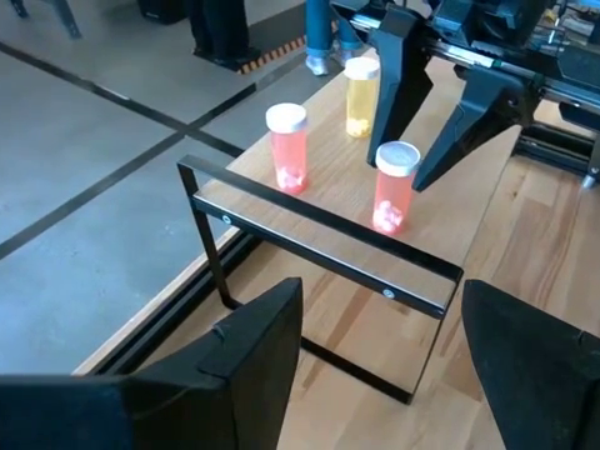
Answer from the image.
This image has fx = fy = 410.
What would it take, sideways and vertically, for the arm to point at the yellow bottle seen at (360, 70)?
0.6 cm left and 6.4 cm up
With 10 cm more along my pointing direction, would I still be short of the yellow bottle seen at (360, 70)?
Yes
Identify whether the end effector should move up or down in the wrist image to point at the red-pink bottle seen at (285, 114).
Up
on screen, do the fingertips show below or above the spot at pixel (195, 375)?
Above
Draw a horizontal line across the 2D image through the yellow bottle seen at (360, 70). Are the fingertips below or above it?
Below
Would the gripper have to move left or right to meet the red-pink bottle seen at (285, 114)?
Left
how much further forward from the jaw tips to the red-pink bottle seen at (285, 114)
~18.0 cm
